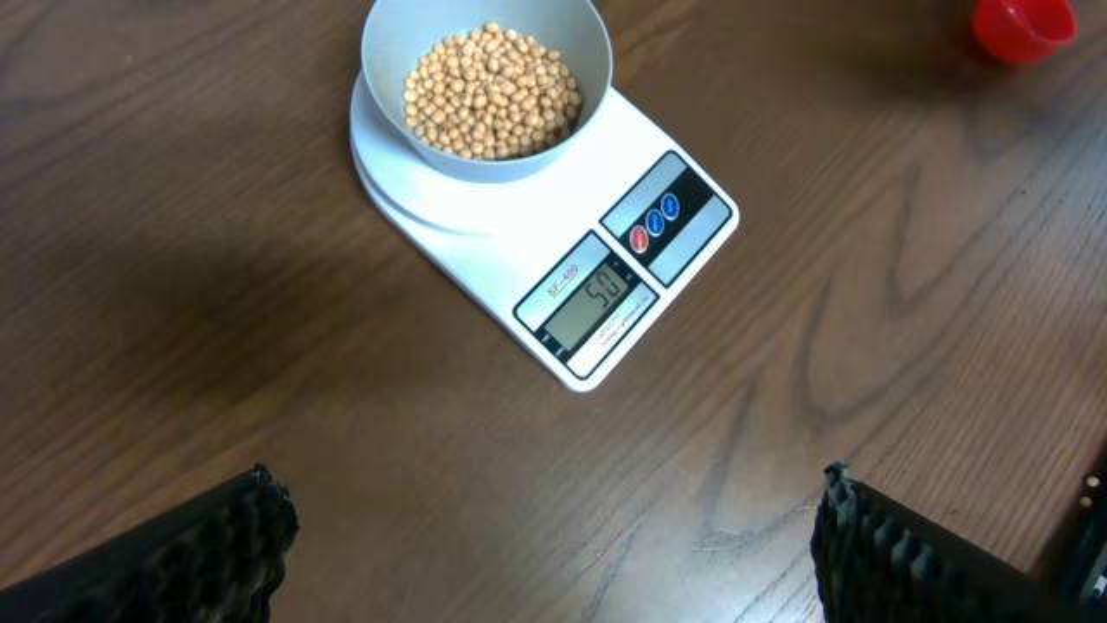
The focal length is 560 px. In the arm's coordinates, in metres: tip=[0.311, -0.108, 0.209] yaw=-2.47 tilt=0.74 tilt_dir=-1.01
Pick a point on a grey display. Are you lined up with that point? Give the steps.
Grey display: at (595, 289)
Spot straight below the gripper: (512, 484)
Offset right in the image ≈ 0.043 m
Offset up in the image ≈ 0.106 m
Image right, in the arm's axes = (cos(yaw), sin(yaw)) = (cos(-2.47), sin(-2.47)) = (-0.783, -0.622)
Image up, in the arm's axes = (-sin(yaw), cos(yaw)) = (0.622, -0.783)
Move = offset right × image right + offset up × image up = 0.043 × (-0.783, -0.622) + 0.106 × (0.622, -0.783) = (0.032, -0.110) m
New position = tip + move = (0.311, -0.108) + (0.032, -0.110) = (0.343, -0.218) m
Length of the move = √(0.032² + (-0.110)²) = 0.115 m
Lined up (within 0.02 m)? 0.115 ≥ 0.02, so no
